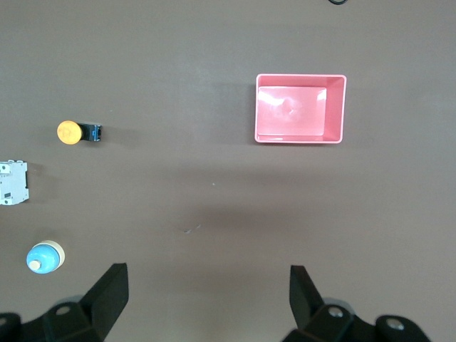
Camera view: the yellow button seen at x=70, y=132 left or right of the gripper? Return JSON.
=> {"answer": "left"}
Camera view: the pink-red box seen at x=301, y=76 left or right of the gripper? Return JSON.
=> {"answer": "right"}
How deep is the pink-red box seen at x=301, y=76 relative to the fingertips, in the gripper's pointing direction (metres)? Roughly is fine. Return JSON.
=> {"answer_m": 0.30}
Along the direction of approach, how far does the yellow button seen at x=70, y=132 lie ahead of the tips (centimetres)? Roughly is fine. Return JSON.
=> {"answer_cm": 30}
